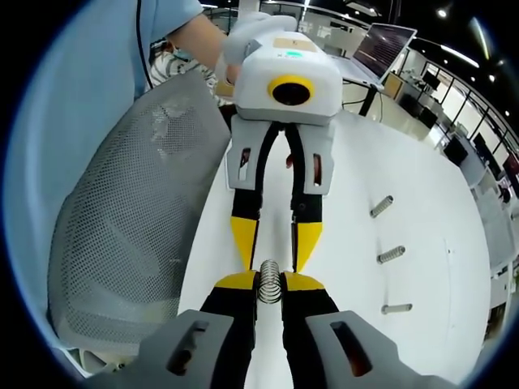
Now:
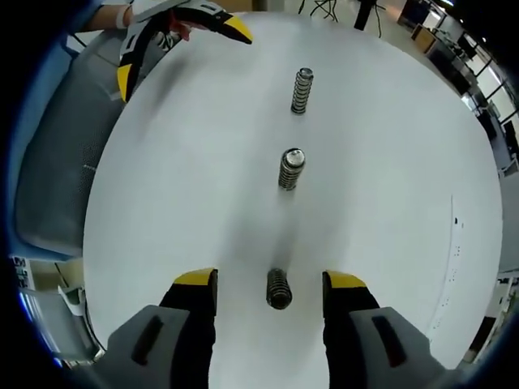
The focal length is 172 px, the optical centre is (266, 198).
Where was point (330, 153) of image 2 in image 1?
[391, 238]
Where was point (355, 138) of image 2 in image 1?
[398, 225]
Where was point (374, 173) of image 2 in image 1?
[409, 243]
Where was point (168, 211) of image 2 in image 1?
hidden
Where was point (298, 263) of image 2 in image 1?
[390, 299]
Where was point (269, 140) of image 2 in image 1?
[366, 237]
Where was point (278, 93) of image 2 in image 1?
[359, 202]
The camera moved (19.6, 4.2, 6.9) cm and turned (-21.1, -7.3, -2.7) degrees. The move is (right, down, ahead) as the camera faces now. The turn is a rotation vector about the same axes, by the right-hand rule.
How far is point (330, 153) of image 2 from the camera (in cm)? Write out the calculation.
In image 1: (391, 238)
Lens distortion: too large to triangulate
Depth by eye ≈ 16.3 cm
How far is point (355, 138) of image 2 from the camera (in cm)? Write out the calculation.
In image 1: (398, 225)
Lens distortion: too large to triangulate
Depth by eye ≈ 16.7 cm
